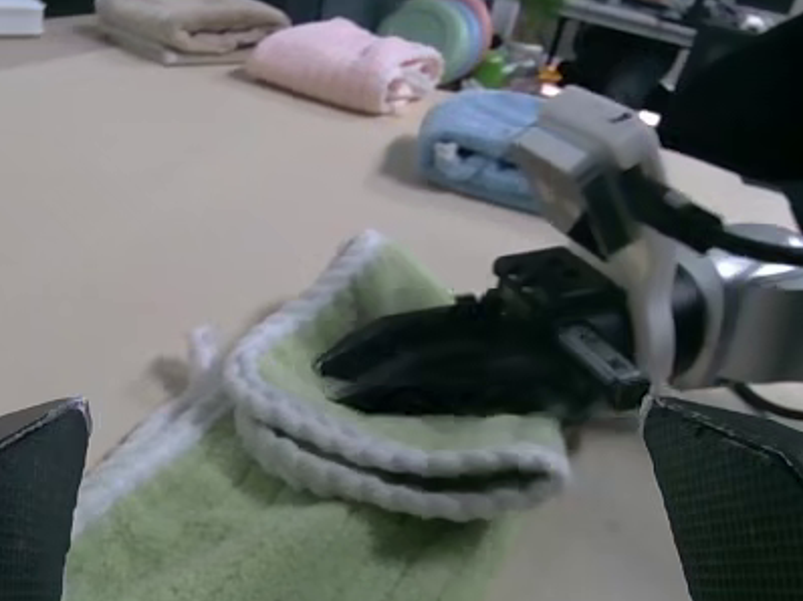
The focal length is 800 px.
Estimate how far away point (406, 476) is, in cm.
22.5
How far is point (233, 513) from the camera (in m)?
0.23
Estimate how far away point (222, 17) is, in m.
0.72
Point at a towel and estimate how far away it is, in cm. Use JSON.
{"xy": [329, 61], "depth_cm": 66.9}
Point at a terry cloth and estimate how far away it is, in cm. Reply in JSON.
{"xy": [192, 15], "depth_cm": 69.9}
